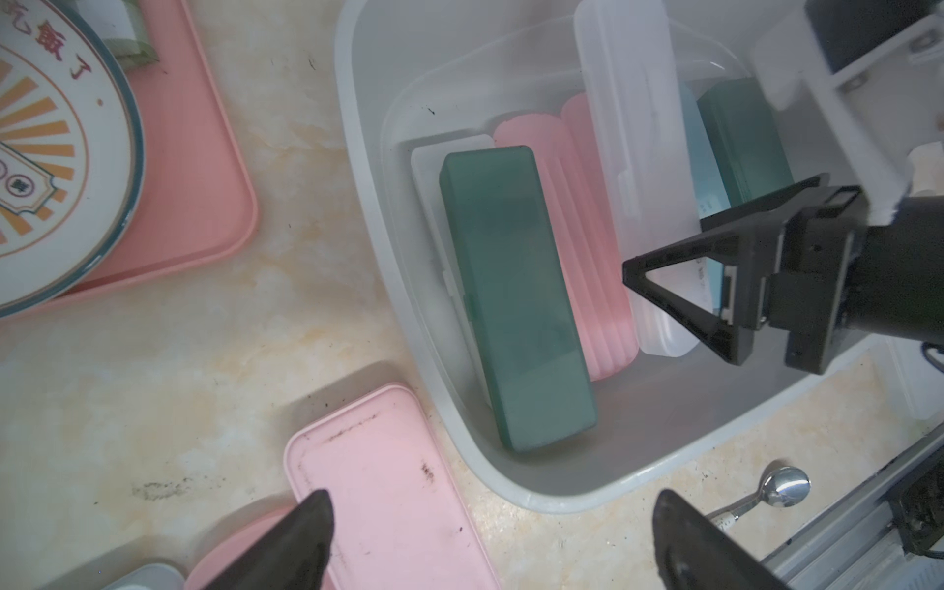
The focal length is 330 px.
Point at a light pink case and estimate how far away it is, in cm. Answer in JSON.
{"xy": [572, 177], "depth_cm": 28.2}
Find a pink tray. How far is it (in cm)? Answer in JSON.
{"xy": [194, 220], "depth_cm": 22.8}
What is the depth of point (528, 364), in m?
0.22
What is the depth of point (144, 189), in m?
0.22
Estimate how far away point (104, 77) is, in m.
0.20
